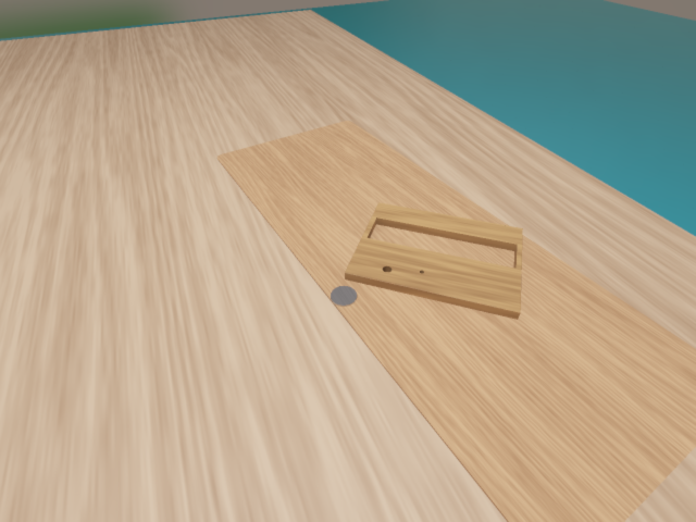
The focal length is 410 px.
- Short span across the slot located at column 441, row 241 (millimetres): 36
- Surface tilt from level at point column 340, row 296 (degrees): 0
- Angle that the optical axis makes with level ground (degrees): 43
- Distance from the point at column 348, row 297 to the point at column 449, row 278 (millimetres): 92
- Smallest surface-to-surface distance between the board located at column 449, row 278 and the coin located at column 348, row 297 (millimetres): 9
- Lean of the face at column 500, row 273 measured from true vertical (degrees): 90
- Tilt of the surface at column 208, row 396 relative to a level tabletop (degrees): 0
